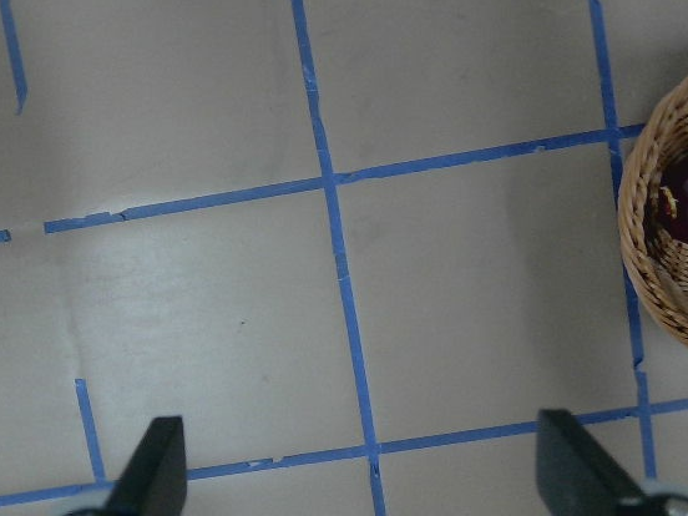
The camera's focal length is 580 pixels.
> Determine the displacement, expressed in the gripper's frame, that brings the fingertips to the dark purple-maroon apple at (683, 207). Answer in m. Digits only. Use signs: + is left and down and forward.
-0.277, -0.032, 0.299
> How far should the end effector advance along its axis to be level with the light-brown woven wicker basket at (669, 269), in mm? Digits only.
313
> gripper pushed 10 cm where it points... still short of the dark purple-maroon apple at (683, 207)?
yes
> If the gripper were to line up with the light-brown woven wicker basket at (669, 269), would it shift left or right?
right
